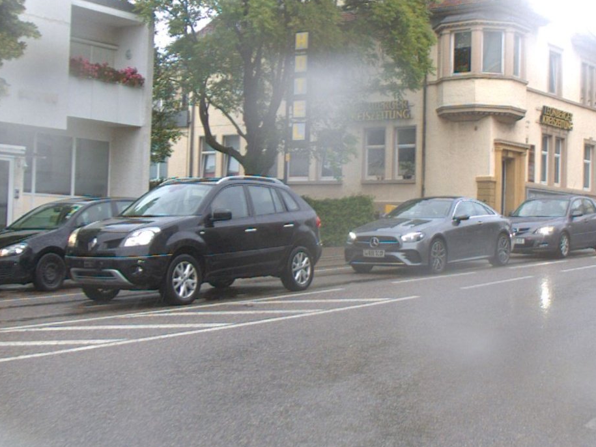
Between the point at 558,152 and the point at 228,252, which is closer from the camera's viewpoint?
the point at 228,252

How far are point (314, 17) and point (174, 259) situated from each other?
17.3 meters

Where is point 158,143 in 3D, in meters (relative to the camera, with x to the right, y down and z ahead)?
(-5.24, -2.86, 39.48)

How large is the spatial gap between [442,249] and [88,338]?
11.1 m

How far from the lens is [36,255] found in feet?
54.5

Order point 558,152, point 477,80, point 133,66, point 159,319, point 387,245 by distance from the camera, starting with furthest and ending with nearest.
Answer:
point 558,152
point 477,80
point 133,66
point 387,245
point 159,319

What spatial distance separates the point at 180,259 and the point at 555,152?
3145 cm

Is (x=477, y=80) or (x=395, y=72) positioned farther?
(x=477, y=80)

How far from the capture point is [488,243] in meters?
21.8

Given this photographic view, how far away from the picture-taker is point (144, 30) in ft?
107

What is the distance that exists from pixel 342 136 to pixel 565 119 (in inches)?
511

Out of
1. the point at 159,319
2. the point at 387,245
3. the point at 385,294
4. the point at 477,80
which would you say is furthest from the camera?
the point at 477,80

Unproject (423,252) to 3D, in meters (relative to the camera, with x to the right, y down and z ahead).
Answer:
(2.33, 0.51, 19.73)

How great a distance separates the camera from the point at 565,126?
43655 mm

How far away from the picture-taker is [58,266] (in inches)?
671

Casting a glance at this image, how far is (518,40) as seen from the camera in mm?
39426

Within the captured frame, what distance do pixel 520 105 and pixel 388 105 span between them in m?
5.12

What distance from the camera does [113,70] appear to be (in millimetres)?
31378

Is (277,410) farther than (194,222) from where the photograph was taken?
No

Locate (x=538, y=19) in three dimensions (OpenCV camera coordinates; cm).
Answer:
(929, -752, 4070)

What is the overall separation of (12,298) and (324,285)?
460 cm

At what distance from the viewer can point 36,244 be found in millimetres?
17015

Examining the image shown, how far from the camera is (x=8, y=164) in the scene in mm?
28951
